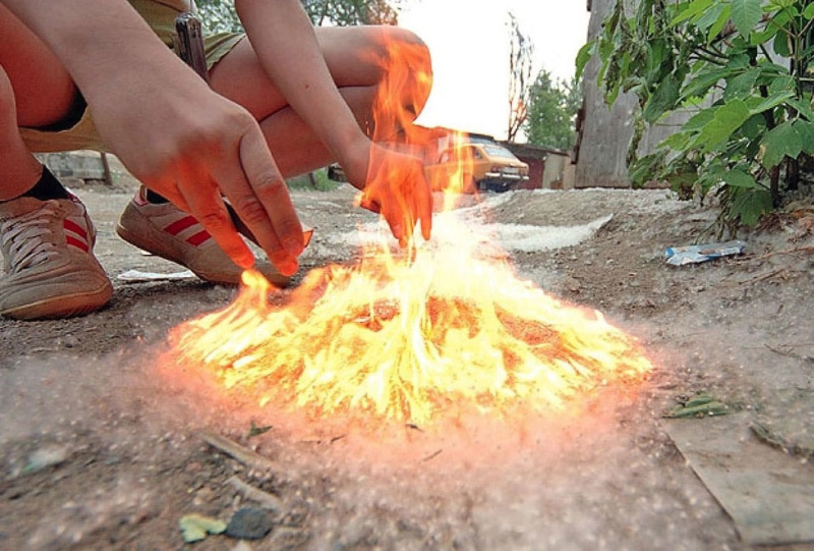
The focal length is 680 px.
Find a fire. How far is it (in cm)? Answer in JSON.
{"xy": [410, 331], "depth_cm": 70.4}
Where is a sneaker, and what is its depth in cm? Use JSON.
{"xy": [183, 241], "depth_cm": 94.1}
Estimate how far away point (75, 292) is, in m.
0.794
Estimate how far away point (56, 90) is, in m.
0.760
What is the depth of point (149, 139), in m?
0.523
